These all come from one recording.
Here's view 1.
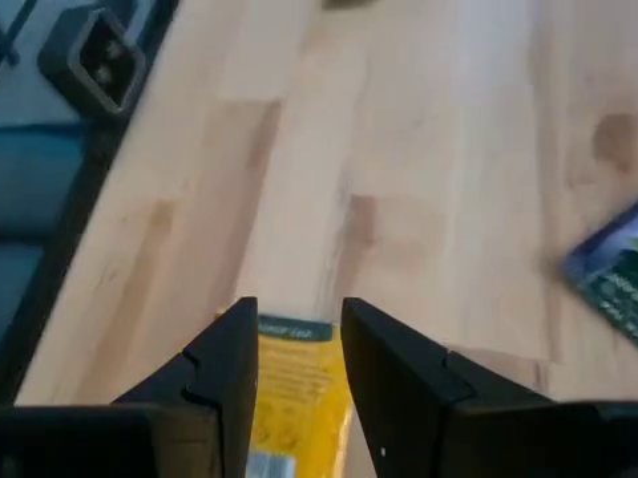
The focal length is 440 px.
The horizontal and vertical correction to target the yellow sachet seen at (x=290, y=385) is 1 mm to the left and 60 mm down.
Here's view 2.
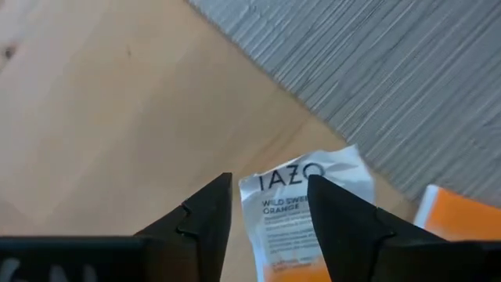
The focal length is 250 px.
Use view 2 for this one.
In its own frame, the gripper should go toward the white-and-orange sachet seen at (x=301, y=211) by 14 mm to the right and 19 mm down.
